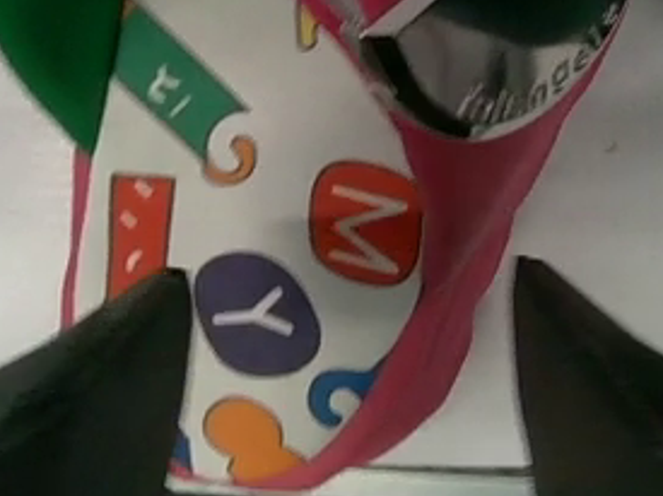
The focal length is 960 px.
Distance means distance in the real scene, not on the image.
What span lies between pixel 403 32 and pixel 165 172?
0.247 feet

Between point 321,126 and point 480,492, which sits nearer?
point 321,126

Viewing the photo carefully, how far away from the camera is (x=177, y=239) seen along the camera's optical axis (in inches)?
6.95

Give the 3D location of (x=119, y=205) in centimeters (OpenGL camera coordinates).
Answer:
(-3.8, 0.8, -17.6)

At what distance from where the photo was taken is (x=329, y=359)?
0.590 ft

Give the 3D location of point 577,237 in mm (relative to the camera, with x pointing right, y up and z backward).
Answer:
(52, 2, -198)

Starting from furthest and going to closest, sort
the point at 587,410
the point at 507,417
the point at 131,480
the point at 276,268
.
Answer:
the point at 507,417
the point at 276,268
the point at 131,480
the point at 587,410

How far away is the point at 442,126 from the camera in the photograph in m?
0.118

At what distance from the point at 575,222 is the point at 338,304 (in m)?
0.056

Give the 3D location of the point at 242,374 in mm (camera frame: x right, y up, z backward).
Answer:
(-17, -24, -186)

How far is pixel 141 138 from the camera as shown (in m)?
0.169

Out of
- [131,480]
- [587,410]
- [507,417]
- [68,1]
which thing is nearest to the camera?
[587,410]

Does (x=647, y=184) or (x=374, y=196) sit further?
(x=647, y=184)

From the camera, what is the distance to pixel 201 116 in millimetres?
165

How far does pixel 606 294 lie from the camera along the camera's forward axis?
20.2 cm

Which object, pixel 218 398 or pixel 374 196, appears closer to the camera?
pixel 374 196

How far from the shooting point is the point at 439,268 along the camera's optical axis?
0.539ft

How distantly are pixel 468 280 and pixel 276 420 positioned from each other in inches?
1.80

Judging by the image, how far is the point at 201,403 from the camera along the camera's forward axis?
0.623 feet

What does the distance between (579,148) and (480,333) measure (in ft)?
0.159

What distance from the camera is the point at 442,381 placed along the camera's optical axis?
0.198 meters

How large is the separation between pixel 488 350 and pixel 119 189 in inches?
3.53
